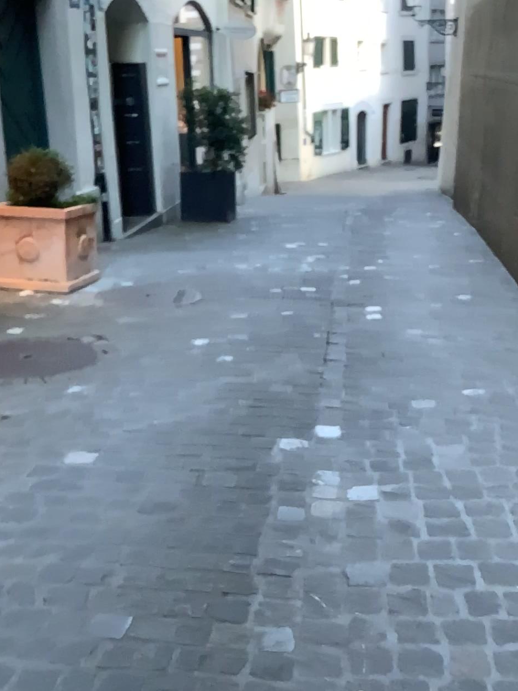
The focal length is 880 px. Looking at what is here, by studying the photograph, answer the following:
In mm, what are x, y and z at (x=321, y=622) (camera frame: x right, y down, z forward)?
(151, 668, 2150)

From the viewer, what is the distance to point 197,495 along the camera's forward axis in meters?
2.84

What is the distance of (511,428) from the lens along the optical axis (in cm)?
326

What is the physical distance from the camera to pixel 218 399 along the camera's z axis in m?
3.72

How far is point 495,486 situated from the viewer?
2.80 metres

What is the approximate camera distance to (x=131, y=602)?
223 centimetres

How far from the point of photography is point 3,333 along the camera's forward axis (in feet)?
15.6

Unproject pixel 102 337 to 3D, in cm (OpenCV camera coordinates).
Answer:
(-82, -4, 468)

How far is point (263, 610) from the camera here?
2.21 m

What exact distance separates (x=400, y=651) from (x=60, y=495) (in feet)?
4.18

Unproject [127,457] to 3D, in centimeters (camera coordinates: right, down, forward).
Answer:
(-46, 39, 313)

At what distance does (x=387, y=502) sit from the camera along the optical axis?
2.76 metres

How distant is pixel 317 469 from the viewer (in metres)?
3.03
